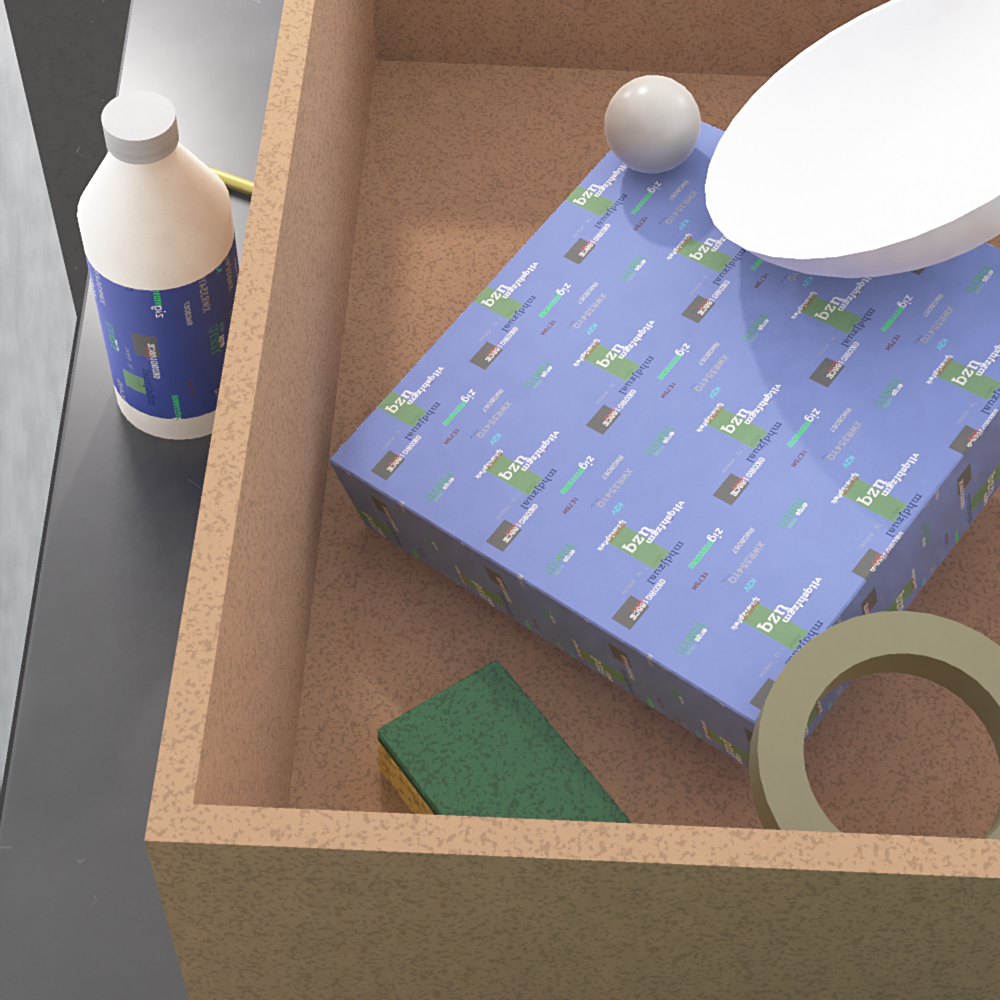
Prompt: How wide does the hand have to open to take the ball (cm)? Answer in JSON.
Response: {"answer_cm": 4.2}

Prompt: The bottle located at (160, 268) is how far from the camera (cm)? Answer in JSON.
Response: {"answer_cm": 79.1}

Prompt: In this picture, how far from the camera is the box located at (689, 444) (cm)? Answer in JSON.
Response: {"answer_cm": 76.5}

